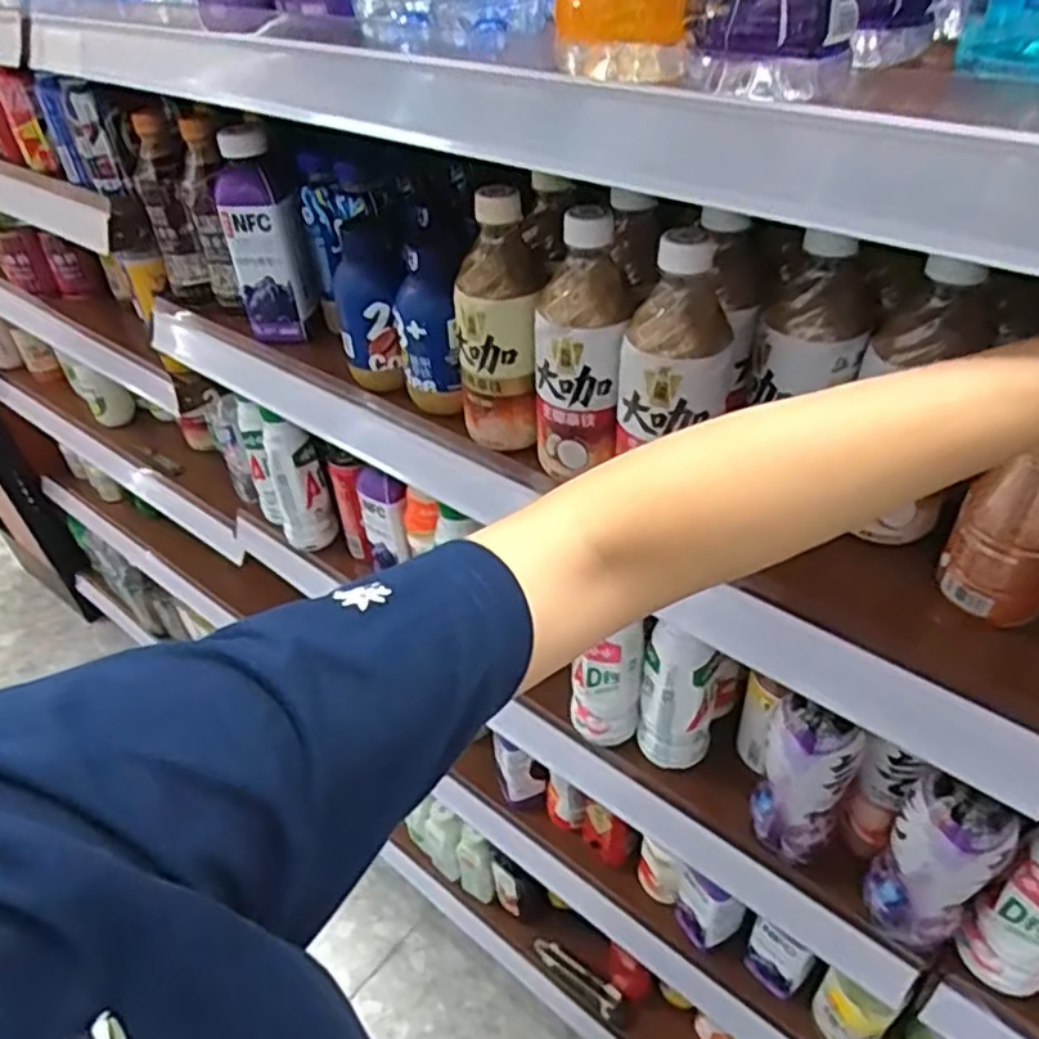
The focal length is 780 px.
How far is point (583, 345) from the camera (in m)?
0.49
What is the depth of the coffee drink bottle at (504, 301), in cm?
55.6
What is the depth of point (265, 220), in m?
0.72
